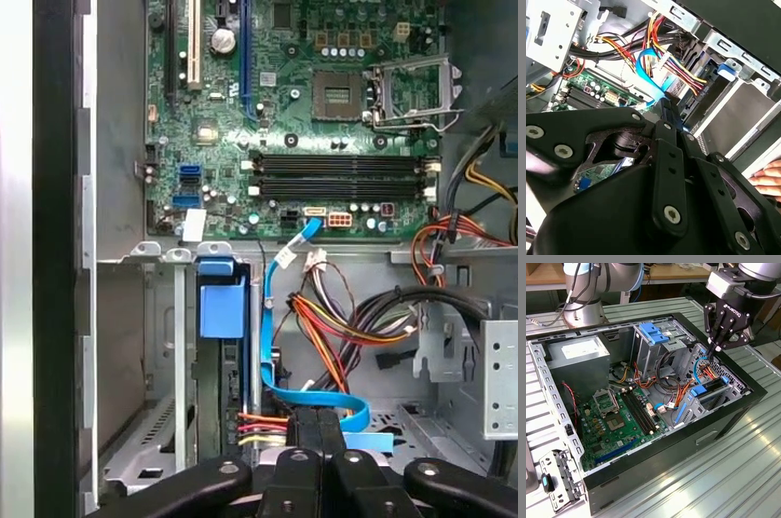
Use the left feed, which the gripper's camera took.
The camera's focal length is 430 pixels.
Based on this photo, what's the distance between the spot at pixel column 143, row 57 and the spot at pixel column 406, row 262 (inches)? approx. 11.0in
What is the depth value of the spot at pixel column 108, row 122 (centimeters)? approx. 29.0cm
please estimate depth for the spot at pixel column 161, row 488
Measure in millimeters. approx. 98mm
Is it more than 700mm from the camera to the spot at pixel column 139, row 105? no
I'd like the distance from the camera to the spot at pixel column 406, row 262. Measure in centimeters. approx. 35.7cm
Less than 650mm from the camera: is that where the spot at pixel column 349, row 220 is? yes
